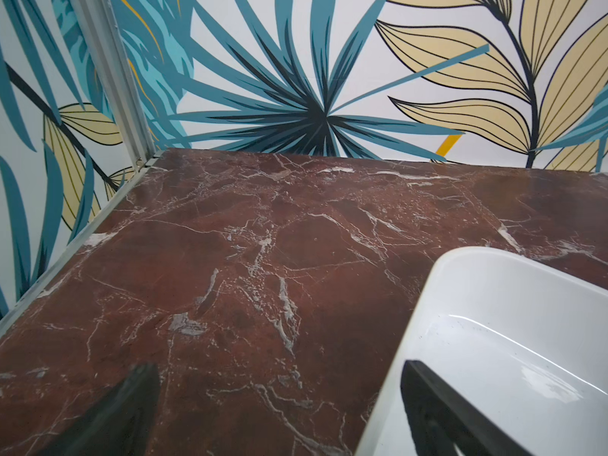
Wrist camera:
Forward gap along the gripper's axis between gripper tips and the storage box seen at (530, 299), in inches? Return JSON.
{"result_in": 3.1}
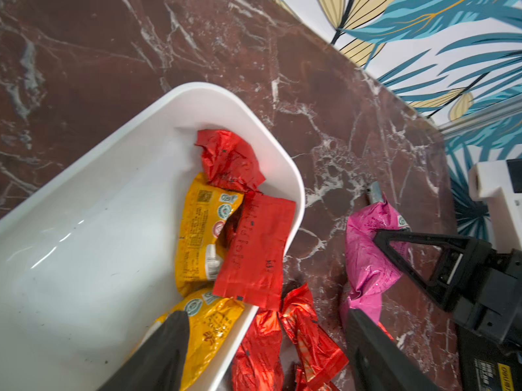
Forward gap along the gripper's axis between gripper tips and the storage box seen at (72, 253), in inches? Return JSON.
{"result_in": 3.0}
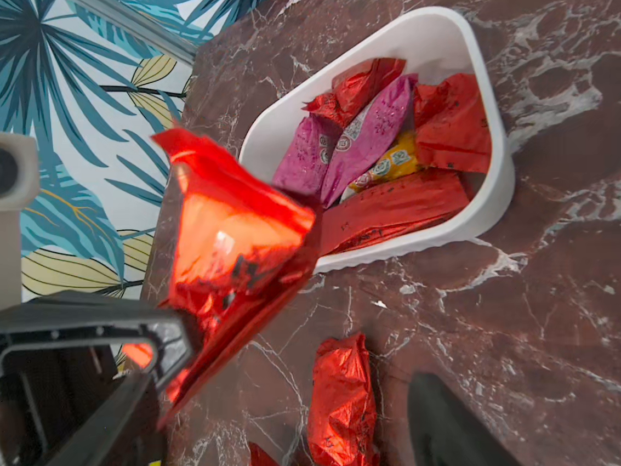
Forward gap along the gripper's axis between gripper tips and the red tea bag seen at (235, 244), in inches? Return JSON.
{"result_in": 0.9}
